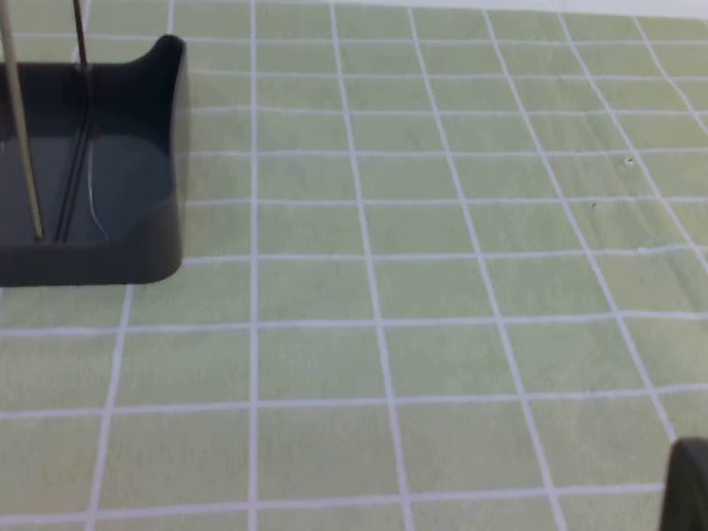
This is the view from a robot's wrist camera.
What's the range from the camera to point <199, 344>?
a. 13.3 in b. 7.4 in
a.
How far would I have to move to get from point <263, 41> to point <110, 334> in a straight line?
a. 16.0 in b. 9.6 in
b.
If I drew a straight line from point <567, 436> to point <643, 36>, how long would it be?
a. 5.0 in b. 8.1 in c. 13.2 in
c.
